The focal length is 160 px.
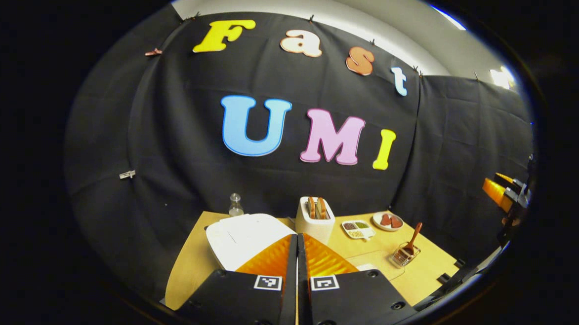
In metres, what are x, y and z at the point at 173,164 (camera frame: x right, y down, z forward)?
(-0.575, 0.010, 0.631)

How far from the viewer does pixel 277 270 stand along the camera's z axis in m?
0.078

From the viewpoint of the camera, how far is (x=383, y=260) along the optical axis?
456 mm

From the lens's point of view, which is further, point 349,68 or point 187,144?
point 349,68

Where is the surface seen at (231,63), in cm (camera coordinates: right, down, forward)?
(-28.2, -53.4, 57.4)

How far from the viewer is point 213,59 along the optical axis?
21.28 inches

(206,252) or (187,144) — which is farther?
(187,144)

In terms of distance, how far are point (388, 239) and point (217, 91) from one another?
1.180 m

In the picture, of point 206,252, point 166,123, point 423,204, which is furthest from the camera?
point 423,204

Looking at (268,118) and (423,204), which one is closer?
(268,118)

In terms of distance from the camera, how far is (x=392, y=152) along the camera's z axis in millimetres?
945

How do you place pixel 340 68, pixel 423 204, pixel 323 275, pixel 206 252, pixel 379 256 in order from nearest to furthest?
pixel 323 275, pixel 206 252, pixel 379 256, pixel 340 68, pixel 423 204

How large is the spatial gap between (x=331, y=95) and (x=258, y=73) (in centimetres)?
38.8

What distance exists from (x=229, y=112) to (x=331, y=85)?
1.774ft

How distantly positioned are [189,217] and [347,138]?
1022 millimetres

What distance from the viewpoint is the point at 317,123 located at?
0.760 metres

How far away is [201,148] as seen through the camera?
25.75 inches

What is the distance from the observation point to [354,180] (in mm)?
913

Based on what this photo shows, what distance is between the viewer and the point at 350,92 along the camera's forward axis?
0.756m

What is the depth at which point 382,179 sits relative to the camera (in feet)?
3.217

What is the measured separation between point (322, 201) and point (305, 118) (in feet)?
1.469

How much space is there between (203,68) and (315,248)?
0.854 m

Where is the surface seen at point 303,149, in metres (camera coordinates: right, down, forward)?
(0.067, -0.072, 0.779)
